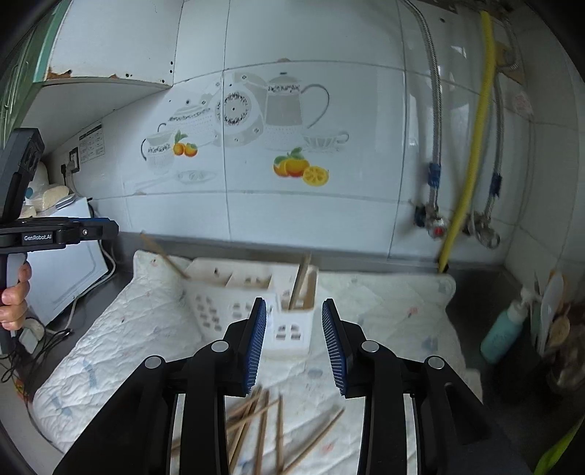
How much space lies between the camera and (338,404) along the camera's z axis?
0.261 metres

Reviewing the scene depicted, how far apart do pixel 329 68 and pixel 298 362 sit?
1.631ft

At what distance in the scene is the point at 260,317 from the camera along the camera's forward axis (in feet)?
0.338

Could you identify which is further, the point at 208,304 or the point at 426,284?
the point at 426,284

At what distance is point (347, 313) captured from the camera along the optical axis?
1.419ft

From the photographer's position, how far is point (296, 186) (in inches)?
15.72

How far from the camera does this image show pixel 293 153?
0.373m

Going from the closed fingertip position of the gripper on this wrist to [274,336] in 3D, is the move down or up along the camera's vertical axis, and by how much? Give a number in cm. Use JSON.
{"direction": "down", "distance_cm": 9.5}

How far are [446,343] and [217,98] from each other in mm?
641

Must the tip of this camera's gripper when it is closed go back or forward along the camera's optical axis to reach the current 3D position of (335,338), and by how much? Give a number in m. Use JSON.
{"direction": "back", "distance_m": 0.041}

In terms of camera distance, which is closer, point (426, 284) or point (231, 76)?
point (231, 76)

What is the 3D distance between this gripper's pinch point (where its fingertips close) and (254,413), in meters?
0.228

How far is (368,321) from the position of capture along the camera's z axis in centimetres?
41.1

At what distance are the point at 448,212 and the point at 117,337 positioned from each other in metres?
0.706

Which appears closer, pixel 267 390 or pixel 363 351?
pixel 363 351

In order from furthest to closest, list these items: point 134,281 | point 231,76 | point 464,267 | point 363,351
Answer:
point 134,281 → point 464,267 → point 231,76 → point 363,351

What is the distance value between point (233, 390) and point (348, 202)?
0.378 metres

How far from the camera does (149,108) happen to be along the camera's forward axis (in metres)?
0.362

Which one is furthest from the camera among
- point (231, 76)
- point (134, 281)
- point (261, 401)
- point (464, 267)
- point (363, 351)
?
point (134, 281)

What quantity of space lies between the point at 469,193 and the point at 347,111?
0.863 feet

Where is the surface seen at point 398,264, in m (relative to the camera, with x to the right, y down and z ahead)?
(0.208, 0.031, 0.403)

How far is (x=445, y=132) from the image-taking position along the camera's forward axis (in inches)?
11.49

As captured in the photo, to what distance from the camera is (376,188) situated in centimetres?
37.2

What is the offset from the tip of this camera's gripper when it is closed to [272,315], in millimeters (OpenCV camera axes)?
(-27, 54, 166)

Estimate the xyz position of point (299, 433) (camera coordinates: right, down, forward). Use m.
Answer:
(0.010, 0.241, 0.222)

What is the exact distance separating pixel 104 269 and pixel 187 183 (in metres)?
0.407

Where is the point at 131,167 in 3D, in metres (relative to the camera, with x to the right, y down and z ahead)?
(-0.406, -0.207, 0.437)
